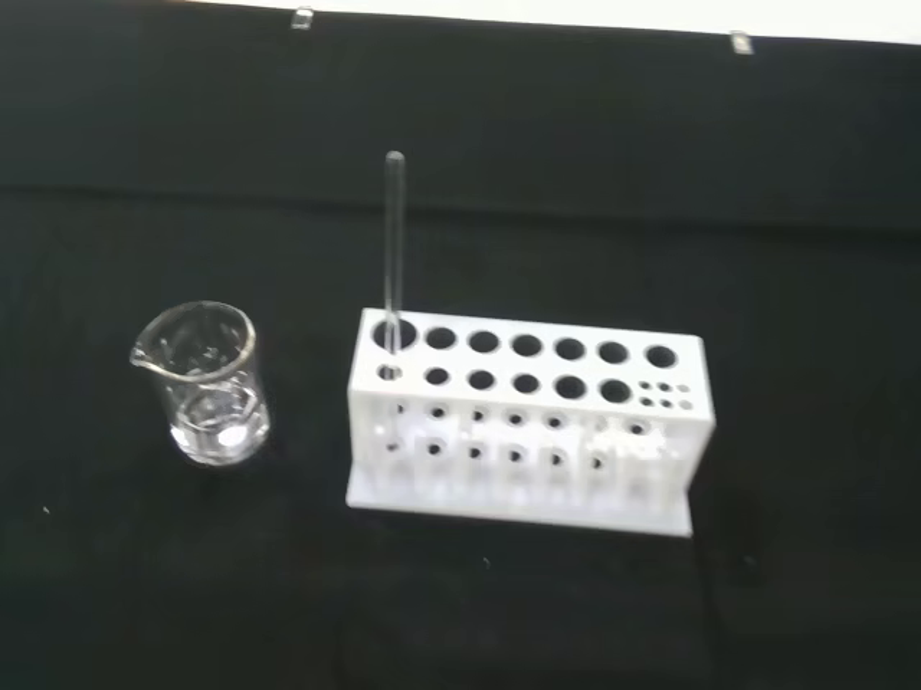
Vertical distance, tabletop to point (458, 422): 6.5 cm
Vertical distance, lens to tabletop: 52.1 cm
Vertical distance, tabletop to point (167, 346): 7.5 cm
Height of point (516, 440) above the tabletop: 4.1 cm
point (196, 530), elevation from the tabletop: 0.0 cm
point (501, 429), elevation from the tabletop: 5.3 cm
